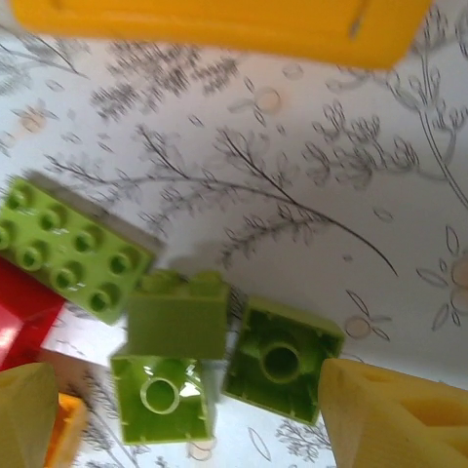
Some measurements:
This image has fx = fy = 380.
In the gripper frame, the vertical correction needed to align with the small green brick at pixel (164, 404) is 0.037 metres down.
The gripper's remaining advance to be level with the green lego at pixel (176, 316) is 0.026 metres.
